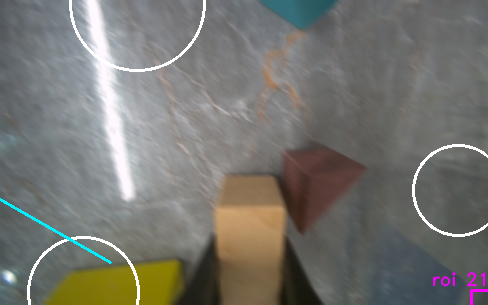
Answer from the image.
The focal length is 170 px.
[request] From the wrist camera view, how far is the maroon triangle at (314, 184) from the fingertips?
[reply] 0.050 m
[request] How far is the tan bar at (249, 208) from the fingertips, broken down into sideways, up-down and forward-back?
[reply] right by 0.000 m, up by 0.036 m and back by 0.011 m
